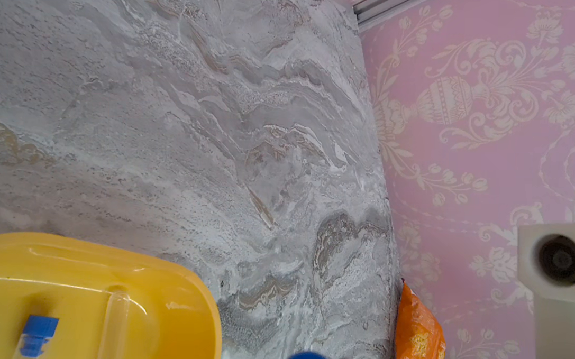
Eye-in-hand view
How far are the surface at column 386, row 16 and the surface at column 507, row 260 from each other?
0.472 m
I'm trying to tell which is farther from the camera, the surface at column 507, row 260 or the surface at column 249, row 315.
The surface at column 507, row 260
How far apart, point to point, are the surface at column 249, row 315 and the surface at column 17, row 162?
0.221 m
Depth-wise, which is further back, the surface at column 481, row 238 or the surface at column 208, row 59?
The surface at column 481, row 238
